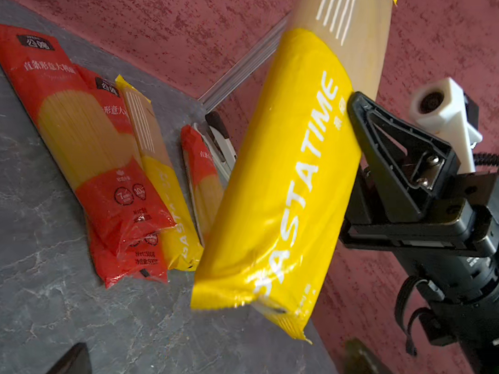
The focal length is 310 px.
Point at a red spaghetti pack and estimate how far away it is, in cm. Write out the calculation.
Pixel: (73, 104)
Edge pixels: (33, 31), (148, 235)
Size in the image = √((148 - 33)² + (235 - 31)²) = 234 px
True size ≈ 27.6 cm
Distance = focal length × true size / size in the image = 310 × 27.6 / 234 = 36.6 cm
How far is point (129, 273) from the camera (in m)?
0.312
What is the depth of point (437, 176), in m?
0.199
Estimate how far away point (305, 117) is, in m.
0.171
